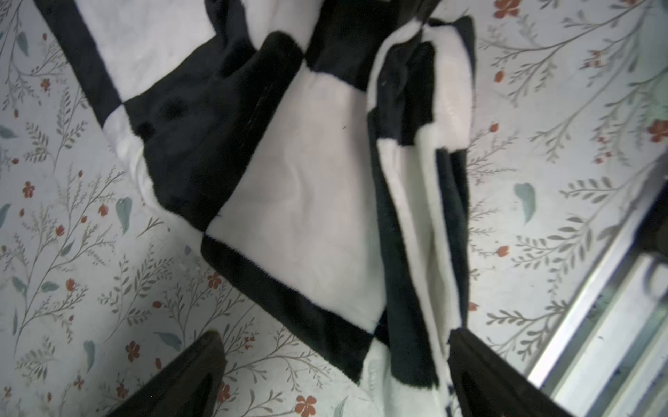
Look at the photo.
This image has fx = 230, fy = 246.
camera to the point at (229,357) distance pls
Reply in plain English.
In camera coordinates, the point at (229,357) has a depth of 198mm.
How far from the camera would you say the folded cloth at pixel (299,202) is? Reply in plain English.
From the look of it, the folded cloth at pixel (299,202) is 193mm from the camera.
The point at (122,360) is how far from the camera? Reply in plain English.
The camera's distance to the point at (122,360) comes out to 216mm.
